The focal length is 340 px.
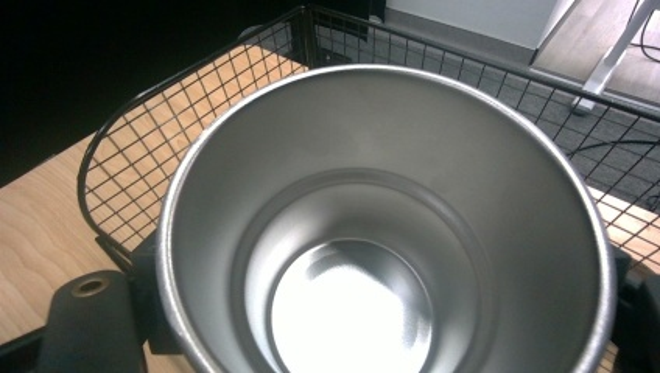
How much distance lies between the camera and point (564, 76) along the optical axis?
146.6 cm

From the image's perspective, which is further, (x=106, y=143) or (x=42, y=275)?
(x=106, y=143)

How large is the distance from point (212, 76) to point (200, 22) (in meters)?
0.819

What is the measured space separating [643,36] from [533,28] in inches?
22.69

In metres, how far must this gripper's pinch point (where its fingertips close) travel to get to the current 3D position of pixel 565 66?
1.840

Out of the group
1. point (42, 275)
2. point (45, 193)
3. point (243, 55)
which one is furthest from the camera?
point (243, 55)

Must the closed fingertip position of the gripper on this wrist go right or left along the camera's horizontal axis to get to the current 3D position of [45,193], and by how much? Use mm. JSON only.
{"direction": "left", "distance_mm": 321}

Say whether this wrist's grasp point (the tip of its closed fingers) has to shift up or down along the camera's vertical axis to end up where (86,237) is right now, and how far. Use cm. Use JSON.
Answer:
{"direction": "down", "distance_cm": 4.3}

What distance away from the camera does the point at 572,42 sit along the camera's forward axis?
5.335 feet

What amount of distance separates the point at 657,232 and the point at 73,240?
53.6 cm

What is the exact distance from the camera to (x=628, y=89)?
1.381m

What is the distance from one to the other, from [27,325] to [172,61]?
41.00 inches

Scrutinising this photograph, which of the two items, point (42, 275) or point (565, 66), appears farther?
point (565, 66)

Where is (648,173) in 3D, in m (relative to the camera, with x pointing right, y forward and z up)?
(0.991, 1.045, 0.040)

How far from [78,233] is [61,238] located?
0.053ft

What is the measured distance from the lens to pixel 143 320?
0.065 metres

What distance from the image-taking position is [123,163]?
38.9cm

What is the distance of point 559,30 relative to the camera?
5.569 feet

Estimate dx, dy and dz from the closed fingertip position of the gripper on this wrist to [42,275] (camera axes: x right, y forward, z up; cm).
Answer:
(-27.0, 19.3, -7.5)

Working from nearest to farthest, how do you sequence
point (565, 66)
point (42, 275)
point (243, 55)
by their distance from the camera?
point (42, 275)
point (243, 55)
point (565, 66)

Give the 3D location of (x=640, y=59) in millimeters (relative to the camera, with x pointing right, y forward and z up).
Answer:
(1377, 1491, 560)

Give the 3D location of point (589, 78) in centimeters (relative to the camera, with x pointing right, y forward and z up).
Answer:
(106.3, 137.3, 44.1)

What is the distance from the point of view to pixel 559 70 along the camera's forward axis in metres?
1.496

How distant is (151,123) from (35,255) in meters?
0.193

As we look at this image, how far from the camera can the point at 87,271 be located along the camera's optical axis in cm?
30.6

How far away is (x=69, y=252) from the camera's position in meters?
0.319
